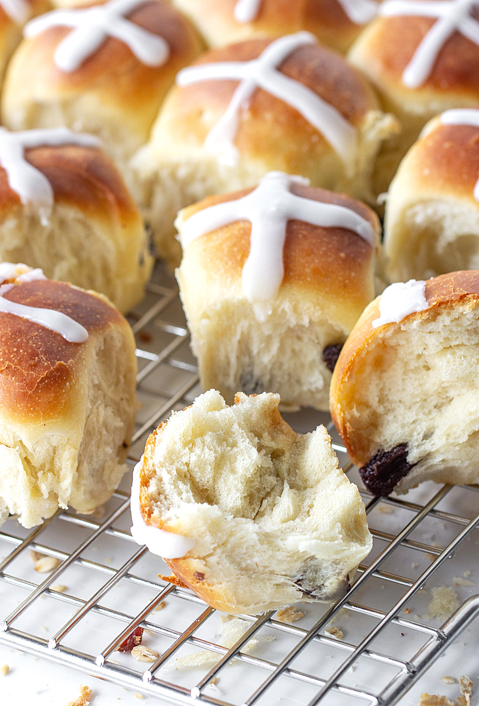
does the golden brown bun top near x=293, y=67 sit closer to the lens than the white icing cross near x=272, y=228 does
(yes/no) no
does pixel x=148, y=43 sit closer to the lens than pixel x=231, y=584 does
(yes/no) no
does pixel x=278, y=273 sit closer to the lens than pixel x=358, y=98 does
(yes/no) yes
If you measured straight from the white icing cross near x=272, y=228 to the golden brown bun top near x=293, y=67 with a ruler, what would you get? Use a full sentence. A straight line from the white icing cross near x=272, y=228 to the golden brown bun top near x=293, y=67 would be 7.9 centimetres long.
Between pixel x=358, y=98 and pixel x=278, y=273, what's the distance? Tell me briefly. Straight-line distance, pixel x=358, y=98 to pixel x=278, y=273: 8.8 centimetres.
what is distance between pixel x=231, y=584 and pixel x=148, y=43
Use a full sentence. The segment joining pixel x=231, y=584 and pixel x=148, y=43 has a length of 20.3 centimetres.
